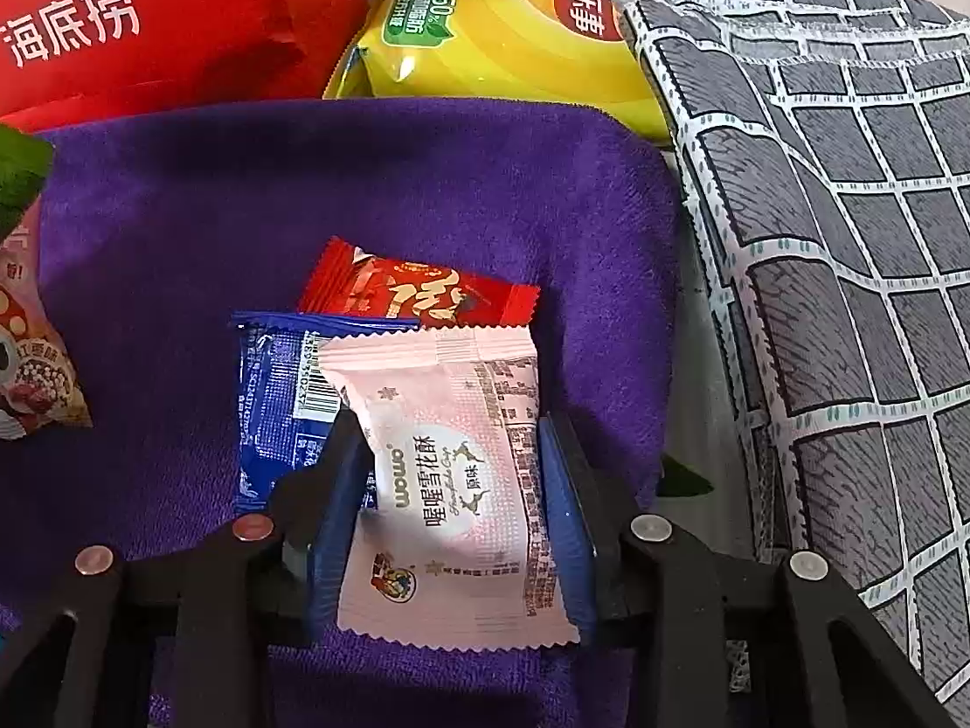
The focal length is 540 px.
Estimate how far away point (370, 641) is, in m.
0.118
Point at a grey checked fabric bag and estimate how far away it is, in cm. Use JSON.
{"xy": [879, 218], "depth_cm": 15.1}
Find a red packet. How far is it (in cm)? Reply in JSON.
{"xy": [416, 289], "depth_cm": 15.5}
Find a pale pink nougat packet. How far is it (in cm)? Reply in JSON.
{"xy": [460, 481], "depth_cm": 10.2}
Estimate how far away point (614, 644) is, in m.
0.064
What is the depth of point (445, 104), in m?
0.187
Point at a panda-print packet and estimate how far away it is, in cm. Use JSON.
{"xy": [13, 367], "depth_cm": 14.1}
